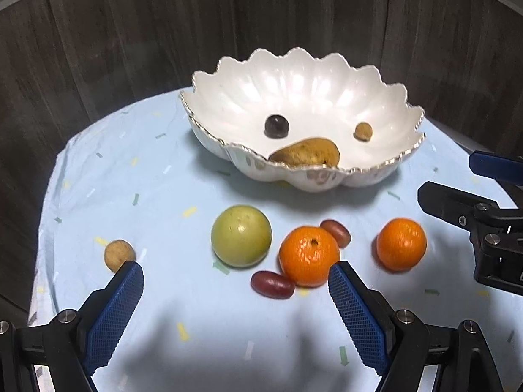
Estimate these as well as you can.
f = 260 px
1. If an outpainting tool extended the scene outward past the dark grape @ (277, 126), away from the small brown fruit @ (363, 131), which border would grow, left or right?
left
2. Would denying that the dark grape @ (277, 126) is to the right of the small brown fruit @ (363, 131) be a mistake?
no
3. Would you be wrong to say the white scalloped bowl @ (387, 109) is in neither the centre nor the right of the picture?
yes
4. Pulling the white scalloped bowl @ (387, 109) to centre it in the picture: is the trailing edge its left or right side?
right
